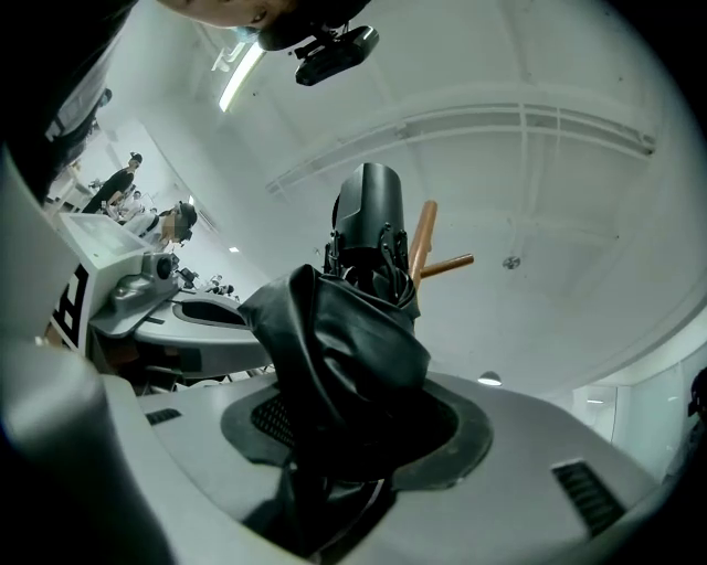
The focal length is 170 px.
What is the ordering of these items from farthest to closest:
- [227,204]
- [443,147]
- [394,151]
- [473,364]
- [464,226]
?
[473,364]
[227,204]
[464,226]
[394,151]
[443,147]

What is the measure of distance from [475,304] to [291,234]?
4.435 meters

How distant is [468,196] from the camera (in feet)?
5.592

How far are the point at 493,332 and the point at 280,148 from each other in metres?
5.650

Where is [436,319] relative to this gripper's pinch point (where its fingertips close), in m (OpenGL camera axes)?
(2.144, -0.888, -3.901)

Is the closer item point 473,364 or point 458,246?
point 458,246

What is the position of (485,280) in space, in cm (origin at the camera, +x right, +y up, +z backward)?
(227.4, 3.9, -246.0)

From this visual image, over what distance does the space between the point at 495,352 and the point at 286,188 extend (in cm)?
626.0

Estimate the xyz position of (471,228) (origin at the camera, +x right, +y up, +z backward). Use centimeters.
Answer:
(162.6, 75.3, -198.7)

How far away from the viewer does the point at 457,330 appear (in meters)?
3.809

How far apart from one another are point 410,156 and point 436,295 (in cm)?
271.4

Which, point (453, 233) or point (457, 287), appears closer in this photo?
point (453, 233)

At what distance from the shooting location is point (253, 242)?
454.2 centimetres

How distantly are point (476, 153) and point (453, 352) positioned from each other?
517.5cm

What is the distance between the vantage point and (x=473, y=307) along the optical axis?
3.057m

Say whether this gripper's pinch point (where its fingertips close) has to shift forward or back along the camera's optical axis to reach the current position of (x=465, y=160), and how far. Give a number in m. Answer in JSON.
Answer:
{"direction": "forward", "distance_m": 1.295}

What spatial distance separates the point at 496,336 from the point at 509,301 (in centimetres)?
124.3

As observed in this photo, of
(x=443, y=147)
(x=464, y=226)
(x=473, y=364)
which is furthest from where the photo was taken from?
(x=473, y=364)

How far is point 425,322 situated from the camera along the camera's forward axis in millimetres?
4361

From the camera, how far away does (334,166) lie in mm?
2104

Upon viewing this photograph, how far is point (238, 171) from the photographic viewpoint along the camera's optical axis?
273.8 centimetres

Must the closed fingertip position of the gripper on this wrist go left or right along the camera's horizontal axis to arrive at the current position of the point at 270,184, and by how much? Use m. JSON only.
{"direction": "left", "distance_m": 1.730}

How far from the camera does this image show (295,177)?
8.409ft

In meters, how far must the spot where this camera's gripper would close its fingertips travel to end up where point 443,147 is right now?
2.256

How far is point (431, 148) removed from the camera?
1.485 meters

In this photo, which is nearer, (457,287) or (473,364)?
(457,287)

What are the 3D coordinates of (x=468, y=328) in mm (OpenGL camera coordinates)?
(2795, -1102, -3534)
